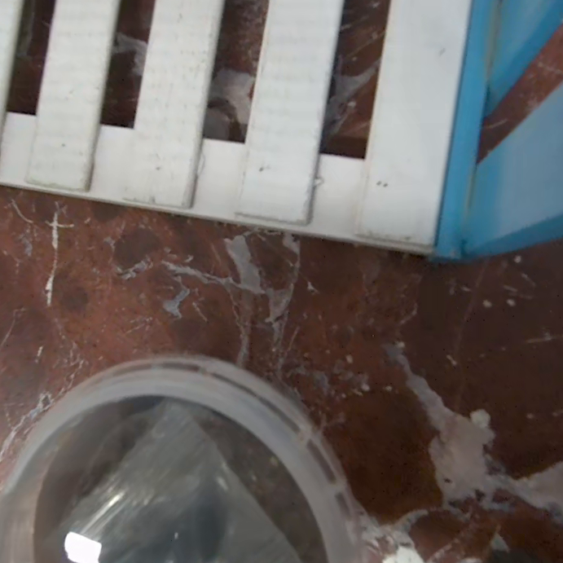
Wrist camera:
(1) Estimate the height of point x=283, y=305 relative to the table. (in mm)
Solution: 0 mm
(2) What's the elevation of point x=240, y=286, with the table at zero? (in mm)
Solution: 0 mm
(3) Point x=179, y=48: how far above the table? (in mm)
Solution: 19 mm
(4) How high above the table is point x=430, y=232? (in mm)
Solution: 19 mm
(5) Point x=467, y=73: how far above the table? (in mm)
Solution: 20 mm
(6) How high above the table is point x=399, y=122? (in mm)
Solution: 19 mm
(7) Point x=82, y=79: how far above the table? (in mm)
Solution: 19 mm
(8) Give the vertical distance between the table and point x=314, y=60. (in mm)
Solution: 19 mm
